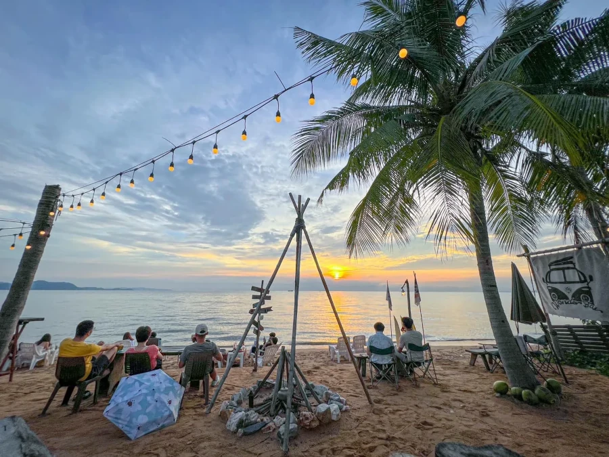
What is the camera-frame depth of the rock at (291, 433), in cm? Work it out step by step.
Edge pixels: (276, 433), (298, 433)
Real size across the view ≈ 31.4 cm
Size in the image = 298 - 276 = 22 px
Focal length ≈ 250 px
Depth = focal length · real size / size in the image = 250 · 31.4 / 22 = 356.8 cm
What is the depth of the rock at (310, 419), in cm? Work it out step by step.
Edge pixels: (298, 420), (319, 420)
Real size across the view ≈ 31.2 cm
Size in the image = 319 - 298 = 21 px
Depth = focal length · real size / size in the image = 250 · 31.2 / 21 = 371.4 cm
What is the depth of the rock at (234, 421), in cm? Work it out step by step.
Edge pixels: (243, 410), (231, 432)
Real size across the view ≈ 37.1 cm
Size in the image = √((243 - 231)² + (432 - 410)²) = 25 px
Depth = focal length · real size / size in the image = 250 · 37.1 / 25 = 371.0 cm
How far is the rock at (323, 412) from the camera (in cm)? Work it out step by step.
Edge pixels: (323, 403), (323, 423)
Real size across the view ≈ 31.9 cm
Size in the image = 423 - 403 = 20 px
Depth = focal length · real size / size in the image = 250 · 31.9 / 20 = 398.8 cm
